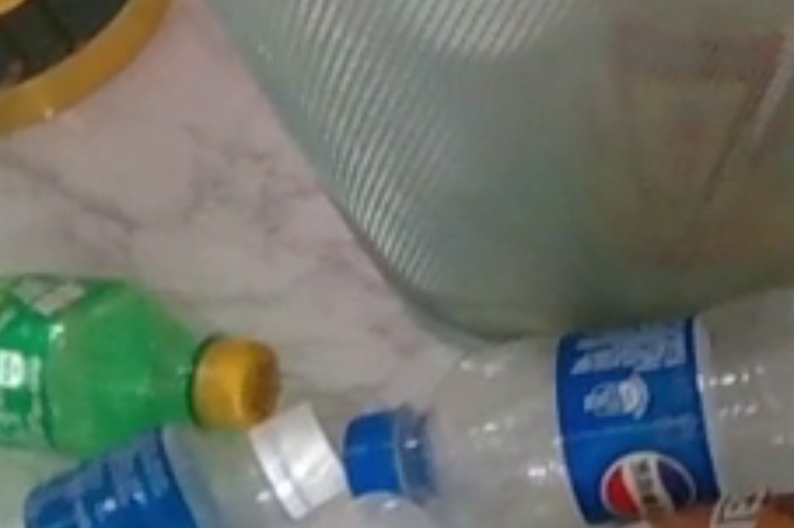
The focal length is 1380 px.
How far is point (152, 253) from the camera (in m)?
0.544
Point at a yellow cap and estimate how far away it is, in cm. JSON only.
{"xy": [236, 375], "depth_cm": 44.0}
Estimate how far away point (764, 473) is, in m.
0.381
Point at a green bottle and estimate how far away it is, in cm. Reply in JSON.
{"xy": [57, 361], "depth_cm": 44.3}
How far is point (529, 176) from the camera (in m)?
0.376
